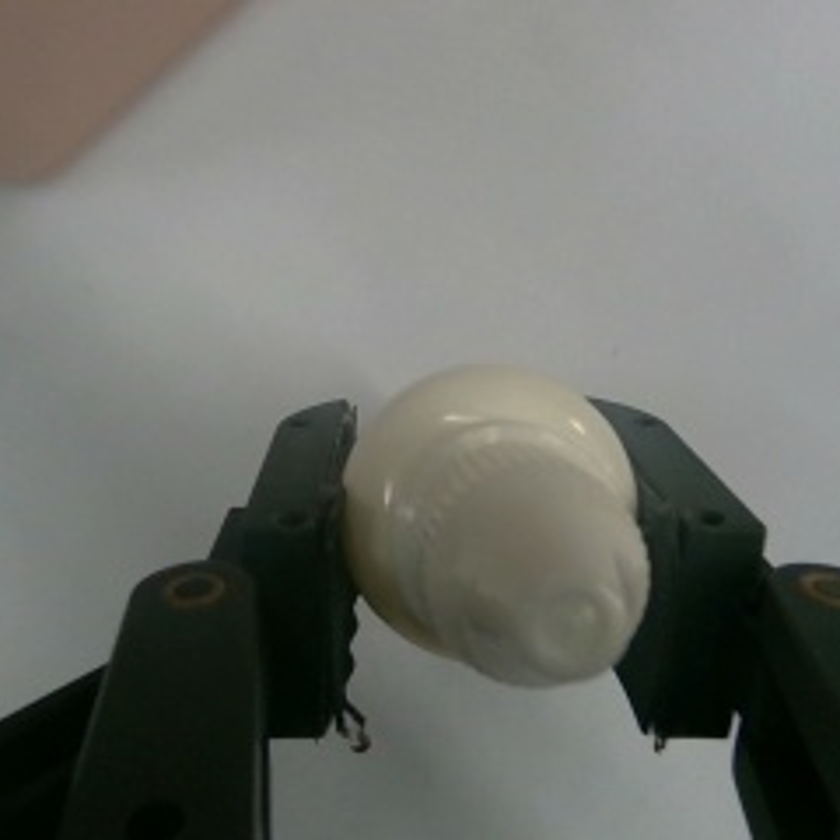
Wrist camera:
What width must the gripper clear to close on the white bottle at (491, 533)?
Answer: 0.031 m
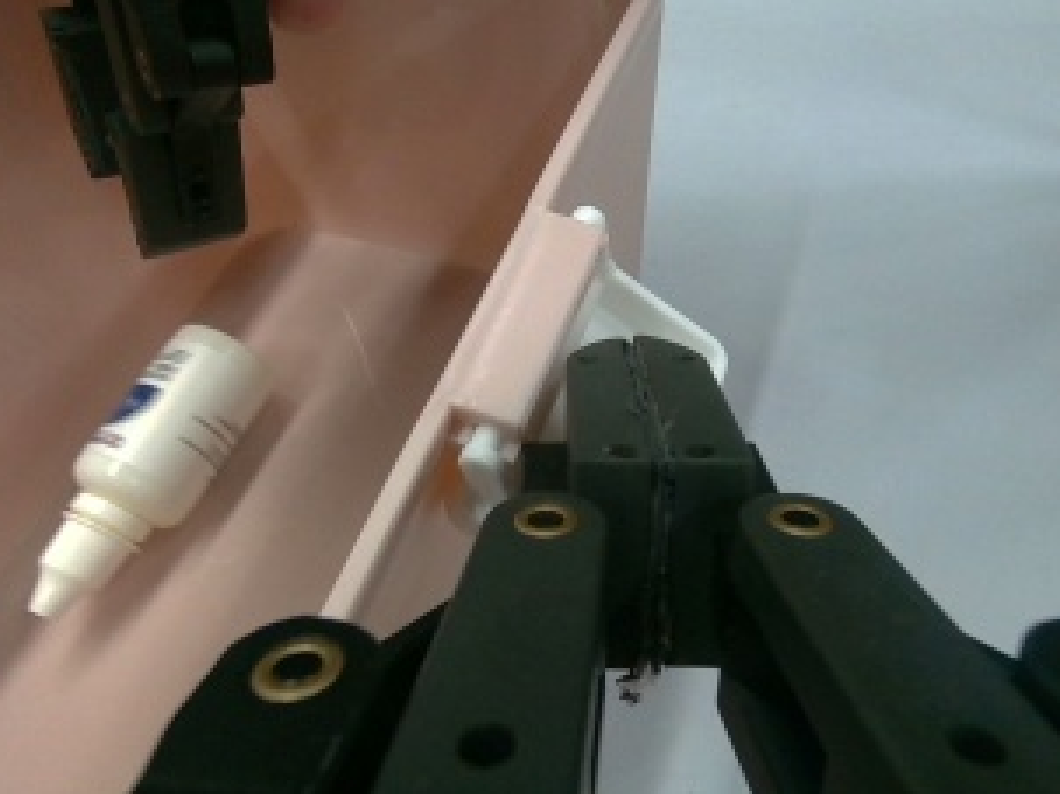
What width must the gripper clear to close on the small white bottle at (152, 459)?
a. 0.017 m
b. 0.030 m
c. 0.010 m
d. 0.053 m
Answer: b
